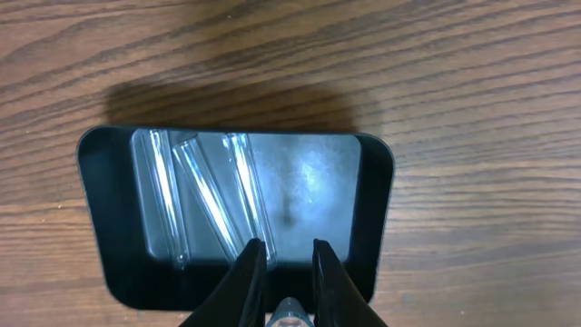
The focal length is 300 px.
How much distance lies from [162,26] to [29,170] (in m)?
0.150

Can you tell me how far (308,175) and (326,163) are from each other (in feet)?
0.053

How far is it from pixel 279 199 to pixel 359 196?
59 mm

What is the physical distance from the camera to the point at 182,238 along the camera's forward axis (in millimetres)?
233

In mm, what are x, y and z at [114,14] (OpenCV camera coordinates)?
(-112, -96, 187)

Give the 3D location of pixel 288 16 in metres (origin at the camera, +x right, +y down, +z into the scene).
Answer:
(-0.002, -0.094, 0.185)

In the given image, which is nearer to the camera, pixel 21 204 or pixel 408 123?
pixel 408 123

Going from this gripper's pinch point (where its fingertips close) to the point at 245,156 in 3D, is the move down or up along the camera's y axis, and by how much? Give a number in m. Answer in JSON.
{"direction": "up", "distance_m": 0.036}

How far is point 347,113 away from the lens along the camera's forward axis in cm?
20.4

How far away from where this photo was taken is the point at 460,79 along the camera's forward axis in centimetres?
19.8

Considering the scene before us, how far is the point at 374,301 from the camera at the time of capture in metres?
0.258

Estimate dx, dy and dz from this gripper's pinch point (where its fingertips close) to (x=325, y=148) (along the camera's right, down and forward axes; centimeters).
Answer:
(2.4, -4.2, 11.3)

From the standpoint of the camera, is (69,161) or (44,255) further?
(44,255)

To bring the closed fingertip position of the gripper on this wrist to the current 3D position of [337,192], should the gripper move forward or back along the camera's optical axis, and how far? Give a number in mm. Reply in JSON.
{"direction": "forward", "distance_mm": 123}

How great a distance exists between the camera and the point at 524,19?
18.6cm

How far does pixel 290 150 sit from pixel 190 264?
124 millimetres

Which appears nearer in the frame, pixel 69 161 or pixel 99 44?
pixel 99 44

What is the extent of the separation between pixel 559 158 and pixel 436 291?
0.140m

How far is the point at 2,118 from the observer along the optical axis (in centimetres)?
20.8

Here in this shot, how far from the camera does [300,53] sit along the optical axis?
191mm

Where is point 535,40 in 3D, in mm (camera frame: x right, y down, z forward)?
(158, -81, 190)

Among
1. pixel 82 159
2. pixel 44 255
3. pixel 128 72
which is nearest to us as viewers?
pixel 82 159

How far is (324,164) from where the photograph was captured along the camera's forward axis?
215 mm

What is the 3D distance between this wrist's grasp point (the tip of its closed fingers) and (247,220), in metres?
0.136

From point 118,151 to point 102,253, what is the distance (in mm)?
68

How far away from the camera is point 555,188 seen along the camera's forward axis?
0.732 ft

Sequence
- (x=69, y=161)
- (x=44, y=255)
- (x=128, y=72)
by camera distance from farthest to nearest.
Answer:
(x=44, y=255) > (x=69, y=161) > (x=128, y=72)
